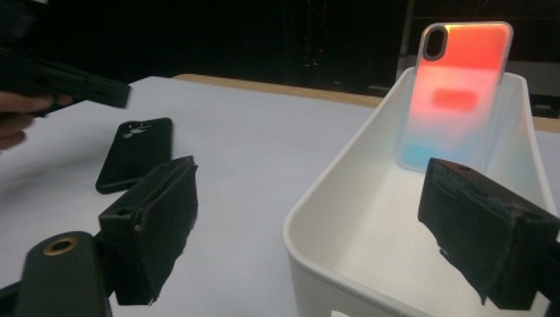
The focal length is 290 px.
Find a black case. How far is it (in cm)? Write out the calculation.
Pixel: (135, 153)
Edge pixels: (105, 159), (172, 151)
Size in the image = √((172 - 105)² + (159 - 151)²) = 67 px
Actual size ≈ 8.0 cm
Distance = focal length × actual size / size in the image = 290 × 8.0 / 67 = 34.6 cm
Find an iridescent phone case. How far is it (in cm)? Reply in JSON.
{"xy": [456, 93], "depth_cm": 27.9}
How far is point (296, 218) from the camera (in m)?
0.13
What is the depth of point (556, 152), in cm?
31.5
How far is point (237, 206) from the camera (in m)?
0.28
